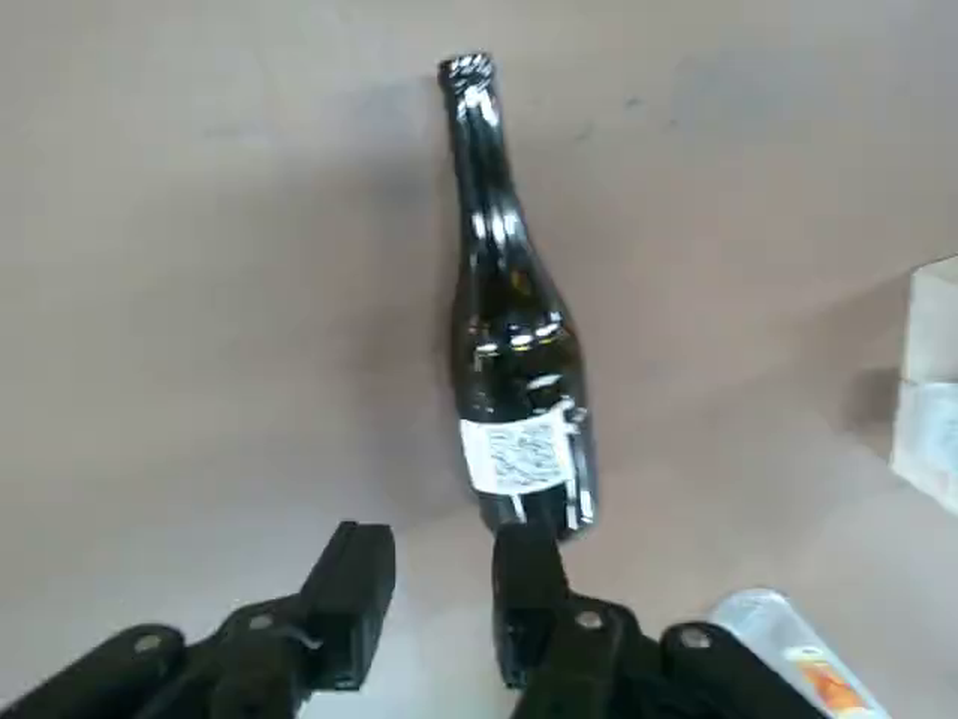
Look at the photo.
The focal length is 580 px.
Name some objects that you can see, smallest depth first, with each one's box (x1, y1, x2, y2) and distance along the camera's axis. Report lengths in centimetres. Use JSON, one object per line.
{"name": "dark glass bottle", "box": [439, 52, 597, 539], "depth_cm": 33.8}
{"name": "white box", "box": [891, 256, 958, 514], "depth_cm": 48.7}

